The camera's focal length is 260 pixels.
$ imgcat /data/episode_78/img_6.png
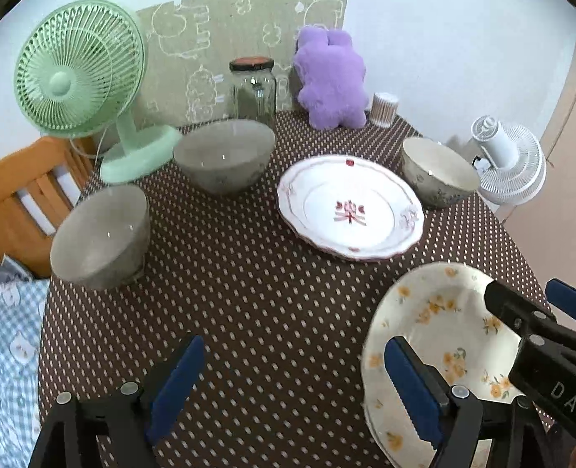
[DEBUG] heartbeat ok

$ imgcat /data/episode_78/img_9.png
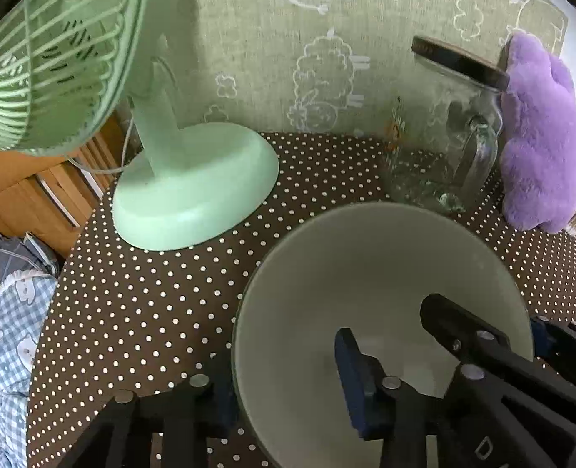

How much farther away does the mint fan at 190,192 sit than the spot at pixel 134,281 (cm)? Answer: 2.6 centimeters
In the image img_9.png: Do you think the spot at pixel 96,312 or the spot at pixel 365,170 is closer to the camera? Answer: the spot at pixel 96,312
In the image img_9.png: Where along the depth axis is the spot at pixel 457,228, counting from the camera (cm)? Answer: 9.9 centimeters
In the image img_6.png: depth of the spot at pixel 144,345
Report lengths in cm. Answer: 19.1 centimeters
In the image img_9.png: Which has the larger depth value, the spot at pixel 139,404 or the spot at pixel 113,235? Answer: the spot at pixel 113,235
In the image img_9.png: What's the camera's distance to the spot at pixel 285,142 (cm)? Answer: 25.8 centimeters
